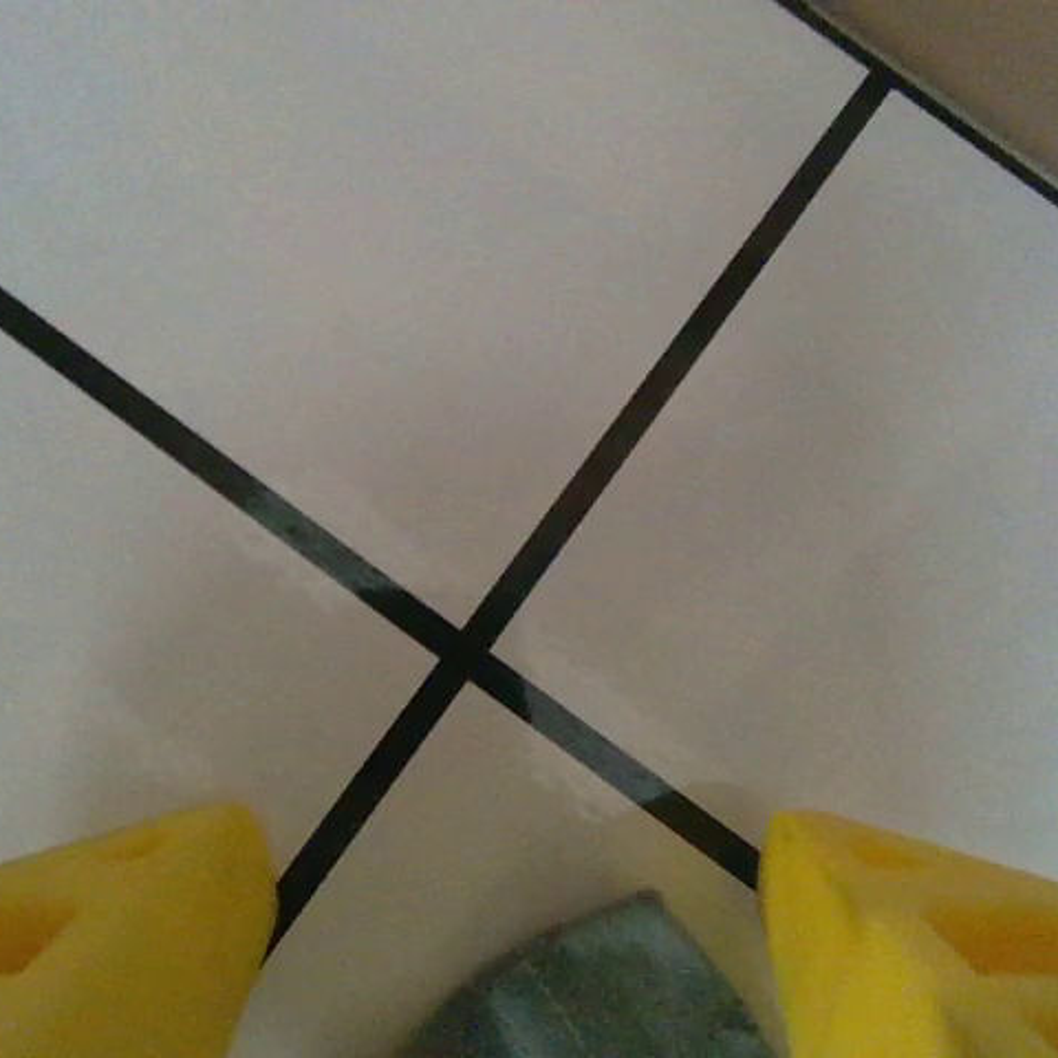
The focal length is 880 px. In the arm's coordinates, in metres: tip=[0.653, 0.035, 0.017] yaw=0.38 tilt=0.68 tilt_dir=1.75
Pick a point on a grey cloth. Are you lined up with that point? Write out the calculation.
Grey cloth: pixel (616, 981)
Where the gripper would land if it went straight down: (502, 849)
Offset right in the picture ≈ 0.012 m
Offset up in the picture ≈ -0.015 m
Picture right, in the arm's axes = (cos(yaw), sin(yaw)) = (cos(0.38), sin(0.38)) = (0.929, 0.371)
Picture up, in the arm's axes = (-sin(yaw), cos(yaw)) = (-0.371, 0.929)
Move = offset right × picture right + offset up × picture up = 0.012 × (0.929, 0.371) + (-0.015) × (-0.371, 0.929) = (0.017, -0.009) m
Goal = tip + move = (0.653, 0.035) + (0.017, -0.009) = (0.670, 0.026) m
Distance to move = √(0.017² + (-0.009)²) = 0.019 m
Lined up (within 0.02 m)? 0.019 < 0.02, so yes
